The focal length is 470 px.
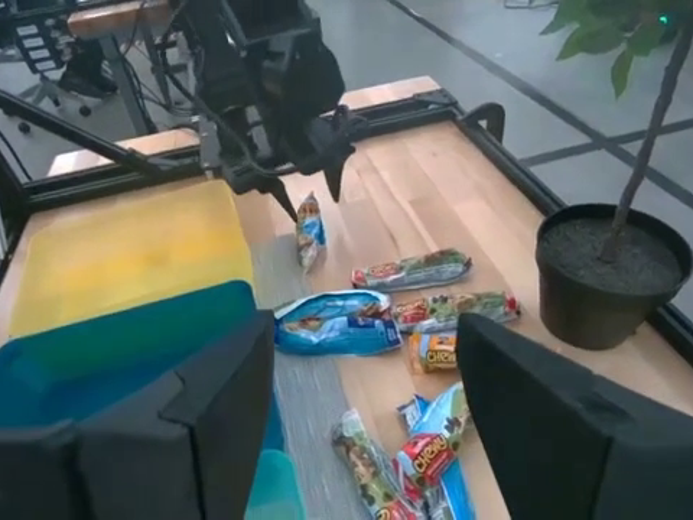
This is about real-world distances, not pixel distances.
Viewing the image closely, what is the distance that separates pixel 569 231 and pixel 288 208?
30.5cm

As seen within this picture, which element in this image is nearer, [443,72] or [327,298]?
[327,298]

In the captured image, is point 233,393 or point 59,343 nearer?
point 233,393

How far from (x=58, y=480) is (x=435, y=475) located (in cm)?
36.0

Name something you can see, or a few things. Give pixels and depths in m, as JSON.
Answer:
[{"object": "bar", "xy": [309, 230], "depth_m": 0.586}]

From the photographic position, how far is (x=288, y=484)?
34.6 cm

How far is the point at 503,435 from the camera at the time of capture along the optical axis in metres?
0.086

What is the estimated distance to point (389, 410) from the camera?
423mm

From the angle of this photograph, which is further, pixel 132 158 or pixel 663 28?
pixel 132 158

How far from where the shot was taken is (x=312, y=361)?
46.6 centimetres

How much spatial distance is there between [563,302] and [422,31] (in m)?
3.415

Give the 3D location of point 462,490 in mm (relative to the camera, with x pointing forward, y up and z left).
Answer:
(354, -173, -87)

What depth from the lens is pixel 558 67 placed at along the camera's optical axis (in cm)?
273.6

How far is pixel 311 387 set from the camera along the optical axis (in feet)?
1.462

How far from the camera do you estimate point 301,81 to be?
0.423 metres

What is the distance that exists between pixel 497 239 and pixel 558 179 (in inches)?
61.93

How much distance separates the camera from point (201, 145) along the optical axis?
75.2 cm

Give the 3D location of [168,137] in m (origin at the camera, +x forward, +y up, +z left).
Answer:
(0.841, 0.226, 0.331)
